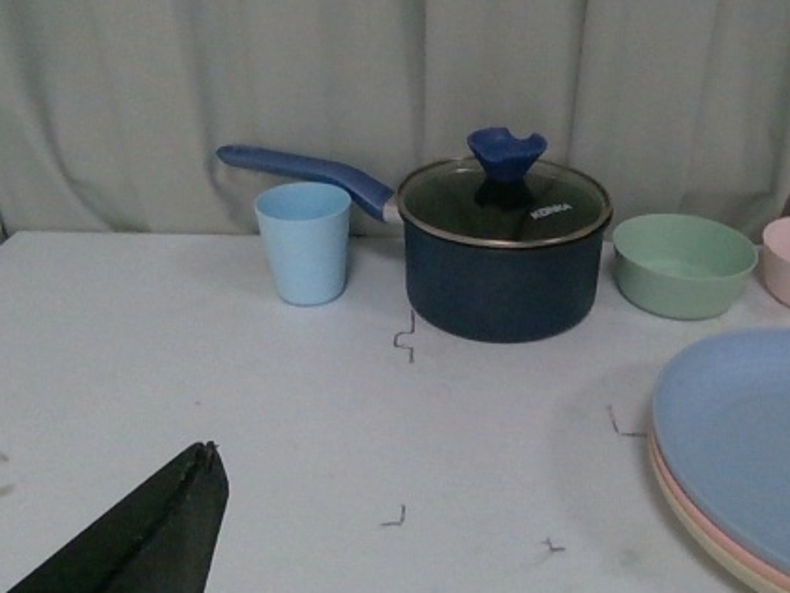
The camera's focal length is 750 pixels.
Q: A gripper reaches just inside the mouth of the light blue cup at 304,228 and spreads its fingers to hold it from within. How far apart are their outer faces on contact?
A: 69 millimetres.
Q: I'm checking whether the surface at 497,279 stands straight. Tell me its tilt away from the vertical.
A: 5 degrees.
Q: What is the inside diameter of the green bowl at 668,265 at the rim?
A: 111 millimetres.
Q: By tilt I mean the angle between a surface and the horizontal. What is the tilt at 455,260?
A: 85 degrees.
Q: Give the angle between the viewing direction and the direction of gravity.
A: 59 degrees.
